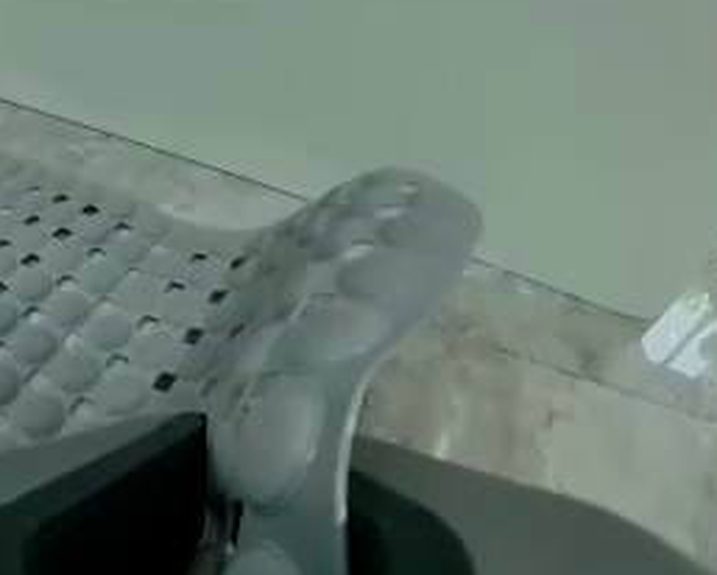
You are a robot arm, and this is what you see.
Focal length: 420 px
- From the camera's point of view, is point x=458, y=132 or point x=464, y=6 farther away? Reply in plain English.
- Of point x=464, y=6 and point x=458, y=132, the one farther from the camera is point x=458, y=132.
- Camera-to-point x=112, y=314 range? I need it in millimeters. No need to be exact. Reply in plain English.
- Point x=112, y=314 sits 186 mm from the camera.
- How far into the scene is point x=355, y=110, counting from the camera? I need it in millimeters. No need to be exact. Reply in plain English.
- Point x=355, y=110 has a depth from the camera of 253 mm.
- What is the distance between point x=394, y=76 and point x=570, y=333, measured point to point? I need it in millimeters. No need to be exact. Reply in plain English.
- The vector from point x=394, y=76 to point x=570, y=333 has a length of 198 mm.
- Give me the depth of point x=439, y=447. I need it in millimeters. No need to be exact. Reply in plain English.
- Measured from the camera, point x=439, y=447 is 203 mm away.
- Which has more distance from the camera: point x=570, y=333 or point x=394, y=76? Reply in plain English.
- Given point x=394, y=76 and point x=570, y=333, the farther one from the lens is point x=570, y=333.
